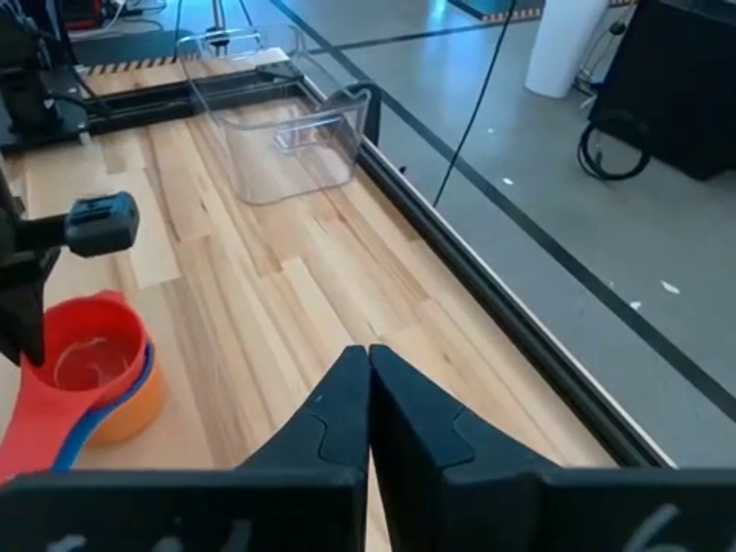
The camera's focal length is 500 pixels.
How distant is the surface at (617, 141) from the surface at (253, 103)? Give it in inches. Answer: They're about 83.5 in apart.
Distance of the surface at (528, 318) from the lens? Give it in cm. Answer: Roughly 46.8 cm.
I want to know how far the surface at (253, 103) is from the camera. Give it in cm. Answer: Its depth is about 72.9 cm.
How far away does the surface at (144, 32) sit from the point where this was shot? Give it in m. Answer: Its depth is about 2.733 m.
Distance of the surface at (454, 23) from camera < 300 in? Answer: yes
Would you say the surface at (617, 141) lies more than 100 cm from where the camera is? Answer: yes
